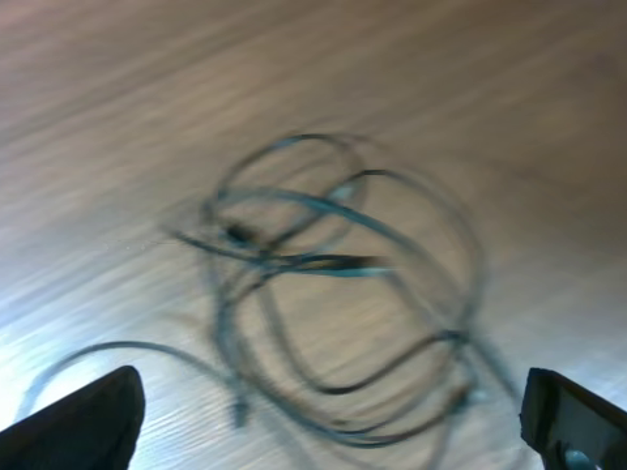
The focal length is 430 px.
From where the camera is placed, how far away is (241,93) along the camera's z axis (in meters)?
0.340

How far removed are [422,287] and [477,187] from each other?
0.090m

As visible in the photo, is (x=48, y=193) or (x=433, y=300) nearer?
(x=433, y=300)

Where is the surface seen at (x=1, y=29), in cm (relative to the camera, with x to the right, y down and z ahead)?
(-25.0, -16.6, 35.3)

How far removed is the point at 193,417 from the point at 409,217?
0.216 metres

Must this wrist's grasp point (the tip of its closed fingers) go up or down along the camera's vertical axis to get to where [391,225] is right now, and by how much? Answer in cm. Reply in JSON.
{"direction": "up", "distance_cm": 4.2}

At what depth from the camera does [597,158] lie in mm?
322

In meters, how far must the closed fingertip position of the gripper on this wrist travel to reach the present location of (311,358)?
0.224

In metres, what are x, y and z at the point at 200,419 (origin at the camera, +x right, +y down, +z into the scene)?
(-0.081, 0.133, 0.310)

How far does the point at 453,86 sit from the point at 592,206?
145mm

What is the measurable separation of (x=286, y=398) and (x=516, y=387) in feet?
0.557

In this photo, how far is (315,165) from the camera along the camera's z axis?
0.330 meters

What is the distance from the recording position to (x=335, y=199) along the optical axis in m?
0.326

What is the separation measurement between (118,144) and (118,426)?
29.6 centimetres

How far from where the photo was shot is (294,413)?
0.308 metres

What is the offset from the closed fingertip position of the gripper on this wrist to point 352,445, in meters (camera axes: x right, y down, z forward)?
(0.022, 0.117, 0.209)

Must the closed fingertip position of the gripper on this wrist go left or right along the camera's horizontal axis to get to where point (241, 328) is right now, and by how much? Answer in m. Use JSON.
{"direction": "left", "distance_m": 0.059}

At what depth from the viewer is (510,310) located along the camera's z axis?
0.311m

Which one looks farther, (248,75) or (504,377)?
(248,75)

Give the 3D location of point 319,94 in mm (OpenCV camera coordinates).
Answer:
(5, -112, 337)

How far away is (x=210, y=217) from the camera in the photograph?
328 millimetres

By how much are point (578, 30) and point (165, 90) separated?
1.121 ft

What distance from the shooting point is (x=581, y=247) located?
12.37 inches

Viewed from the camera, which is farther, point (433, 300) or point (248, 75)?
point (248, 75)

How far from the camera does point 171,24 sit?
0.349m
